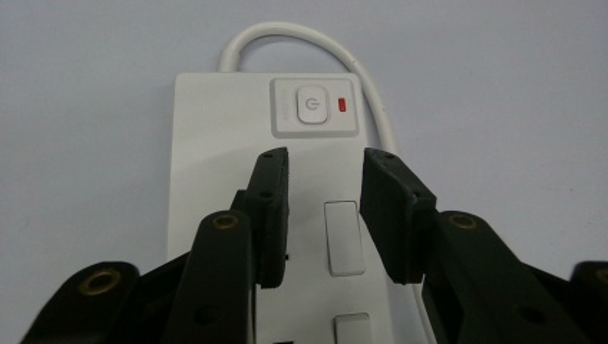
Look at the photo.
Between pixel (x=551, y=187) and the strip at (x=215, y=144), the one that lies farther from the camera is pixel (x=551, y=187).
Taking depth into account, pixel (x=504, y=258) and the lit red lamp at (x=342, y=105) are 9.6 cm apart.
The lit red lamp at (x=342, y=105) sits 14.3 cm from the camera.
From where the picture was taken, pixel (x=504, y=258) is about 6.3 cm away.
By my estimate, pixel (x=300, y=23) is 18.2 cm from the camera.
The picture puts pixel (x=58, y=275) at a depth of 13.4 cm.
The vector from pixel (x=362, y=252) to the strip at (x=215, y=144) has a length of 7.6 cm.
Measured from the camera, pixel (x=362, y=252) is 12.7 cm away.
